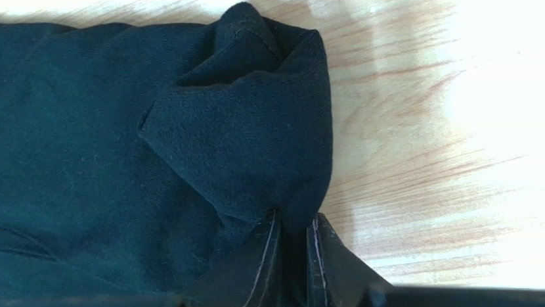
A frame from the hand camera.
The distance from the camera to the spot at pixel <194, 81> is 0.142 m.
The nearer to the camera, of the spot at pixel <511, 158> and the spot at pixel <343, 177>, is the spot at pixel <511, 158>.
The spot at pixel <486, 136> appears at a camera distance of 0.131 m.
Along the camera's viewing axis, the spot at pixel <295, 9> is 0.134 m out.
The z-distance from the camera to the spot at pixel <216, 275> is 0.089 m.
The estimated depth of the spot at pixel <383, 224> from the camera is 0.155 m.
